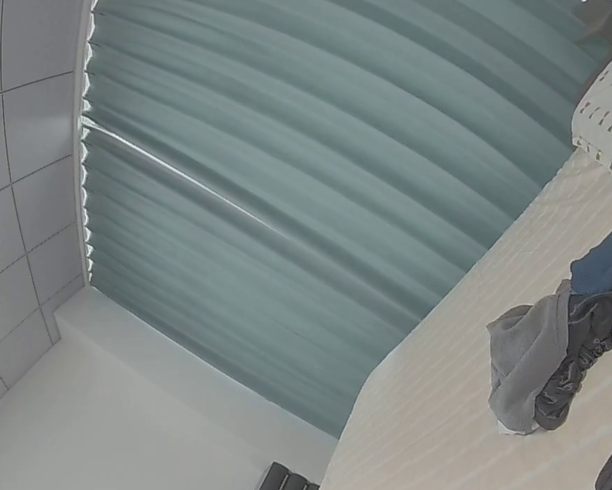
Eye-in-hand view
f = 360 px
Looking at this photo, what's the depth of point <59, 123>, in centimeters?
about 225.4cm

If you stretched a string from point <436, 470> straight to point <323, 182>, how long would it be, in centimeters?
about 151.1cm

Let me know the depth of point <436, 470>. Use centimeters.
about 67.2cm

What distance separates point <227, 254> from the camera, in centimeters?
about 244.6cm

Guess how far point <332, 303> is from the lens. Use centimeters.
about 227.2cm

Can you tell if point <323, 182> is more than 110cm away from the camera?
yes

